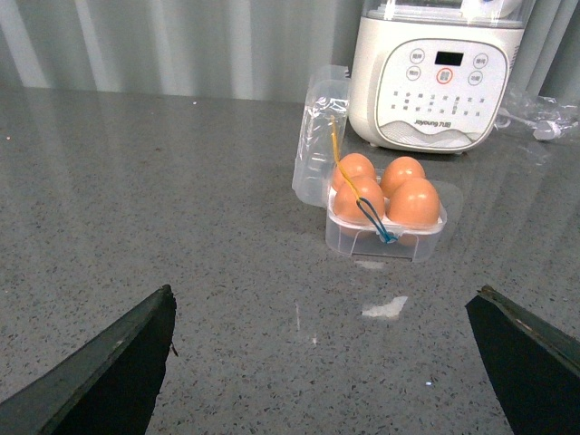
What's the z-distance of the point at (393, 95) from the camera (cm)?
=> 45.5 cm.
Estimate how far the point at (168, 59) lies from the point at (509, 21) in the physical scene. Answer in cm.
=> 58.5 cm.
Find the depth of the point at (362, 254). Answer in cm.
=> 31.4 cm.
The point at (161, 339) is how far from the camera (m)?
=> 0.091 m.
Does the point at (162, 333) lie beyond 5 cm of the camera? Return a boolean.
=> True
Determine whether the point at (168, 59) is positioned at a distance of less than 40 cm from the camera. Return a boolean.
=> False
